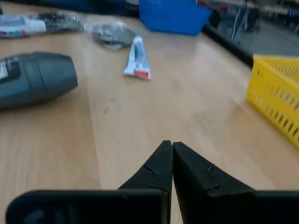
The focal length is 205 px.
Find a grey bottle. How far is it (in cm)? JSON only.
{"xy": [12, 81], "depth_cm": 16.6}
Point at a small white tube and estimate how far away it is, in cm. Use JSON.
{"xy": [138, 57], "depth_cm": 29.7}
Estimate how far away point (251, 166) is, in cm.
18.3
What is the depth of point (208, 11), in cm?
44.1
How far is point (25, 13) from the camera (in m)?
0.375
